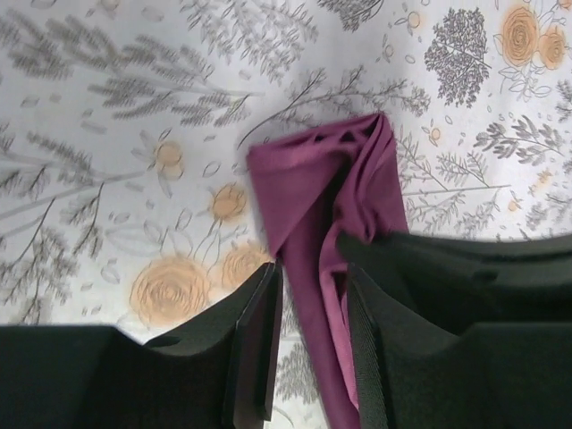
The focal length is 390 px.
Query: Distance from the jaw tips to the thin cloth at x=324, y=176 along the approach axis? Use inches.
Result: 2.6
